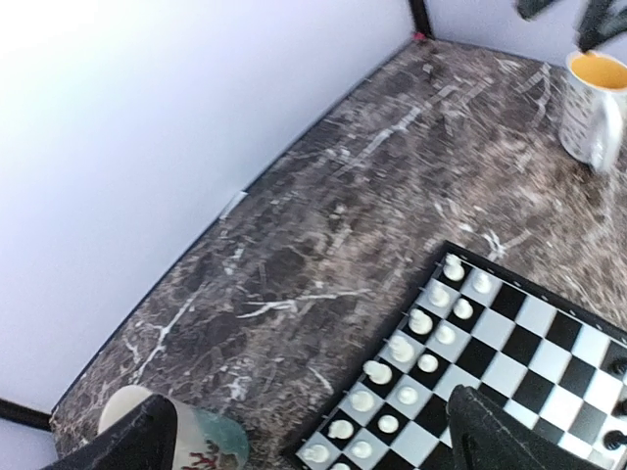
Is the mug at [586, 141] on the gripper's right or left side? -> right
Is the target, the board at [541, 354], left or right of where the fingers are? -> right
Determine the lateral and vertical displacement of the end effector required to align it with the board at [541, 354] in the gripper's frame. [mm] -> right 208, down 106
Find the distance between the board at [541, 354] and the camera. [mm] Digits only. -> 236
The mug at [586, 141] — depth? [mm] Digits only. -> 291
